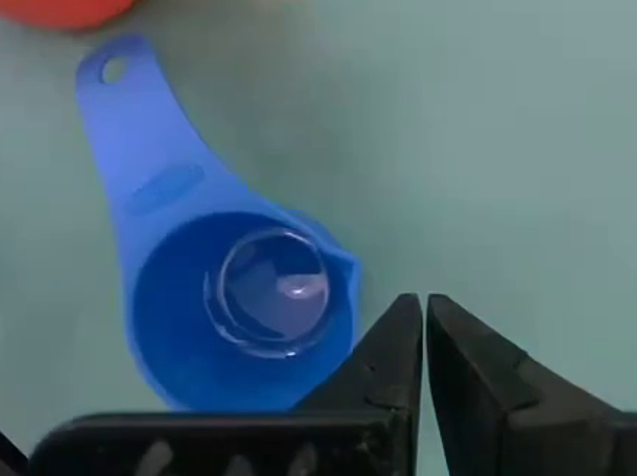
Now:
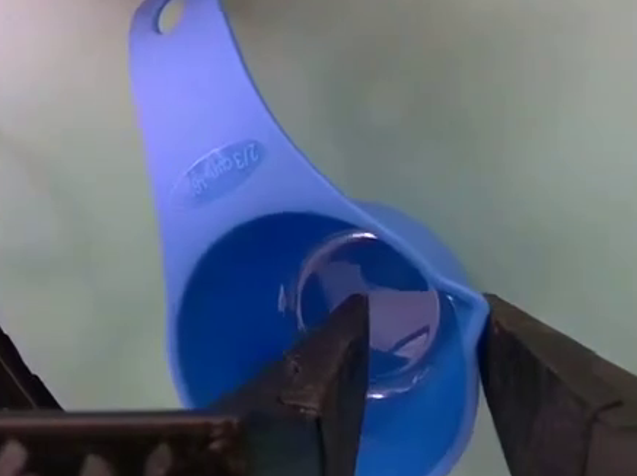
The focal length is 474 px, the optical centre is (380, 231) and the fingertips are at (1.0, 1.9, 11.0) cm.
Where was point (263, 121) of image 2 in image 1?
[194, 152]
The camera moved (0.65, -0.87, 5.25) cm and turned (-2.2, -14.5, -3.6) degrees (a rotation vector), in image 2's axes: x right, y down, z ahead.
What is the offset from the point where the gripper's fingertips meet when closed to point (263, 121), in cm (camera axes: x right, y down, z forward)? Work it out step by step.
Same point in image 1: (194, 152)
Lens distortion: small
Without the rotation = (194, 152) rotated by (2.2, 14.5, 3.6) degrees = (327, 131)
Parallax in x = 327 - 263 = 64 px
Pixels from centre = 327 - 380 = -53 px
Depth = (focal length * move right - pixels from centre * move ahead) / parallax = (474 * 0.65 - (-53) * 5.25) / 64 = (308.1 - (-278.25)) / 64 = 586.35 / 64 = 9.2 cm
Right of the camera = (x - centre x) * depth / focal length = (263 - 380) * 9.2 / 474 = -2.3 cm
Down from the camera = (y - centre y) * depth / focal length = (121 - 231) * 9.2 / 474 = -2.1 cm
Offset = (right, down, depth) - fingertips = (-2.3, -2.1, 9.2) - (1.0, 1.9, 11.0) = (-3.3, -4.0, -1.8) cm
Between the fingers? no
